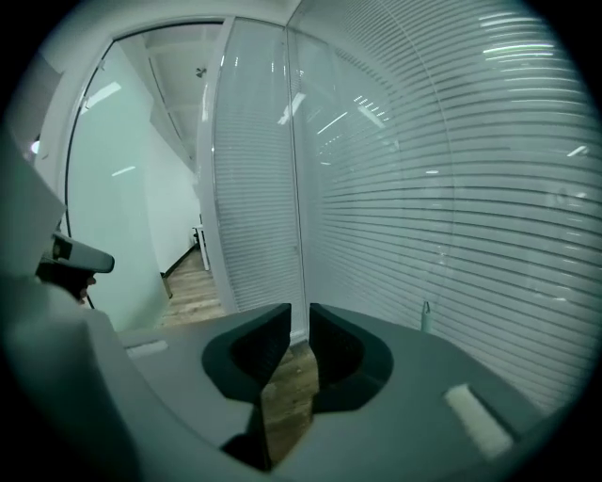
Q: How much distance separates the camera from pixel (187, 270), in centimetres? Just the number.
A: 211.5
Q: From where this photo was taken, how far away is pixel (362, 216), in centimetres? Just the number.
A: 42.0
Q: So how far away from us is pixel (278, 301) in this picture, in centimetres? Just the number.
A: 79.0
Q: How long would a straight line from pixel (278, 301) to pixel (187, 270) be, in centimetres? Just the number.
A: 235.3
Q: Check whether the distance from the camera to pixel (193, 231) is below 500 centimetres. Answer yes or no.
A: yes
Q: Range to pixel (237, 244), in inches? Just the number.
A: 25.1
